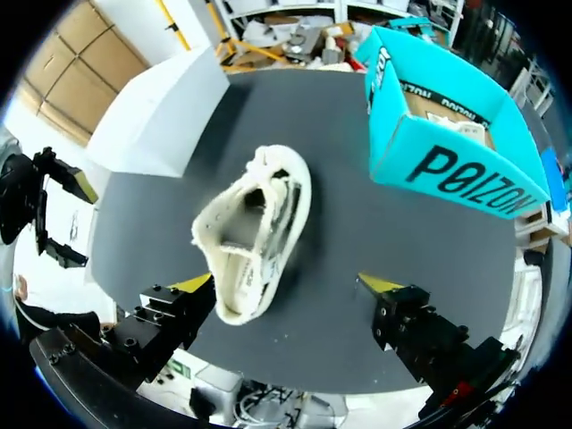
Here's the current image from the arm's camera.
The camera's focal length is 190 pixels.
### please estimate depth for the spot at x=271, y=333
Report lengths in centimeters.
~24.2cm

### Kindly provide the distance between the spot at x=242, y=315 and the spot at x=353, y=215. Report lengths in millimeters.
~209mm

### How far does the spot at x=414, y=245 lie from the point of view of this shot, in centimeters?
~24.1cm

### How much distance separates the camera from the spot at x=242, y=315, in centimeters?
~21.3cm

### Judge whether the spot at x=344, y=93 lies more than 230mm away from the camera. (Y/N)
Y

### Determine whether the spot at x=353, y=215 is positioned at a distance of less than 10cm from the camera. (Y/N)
N

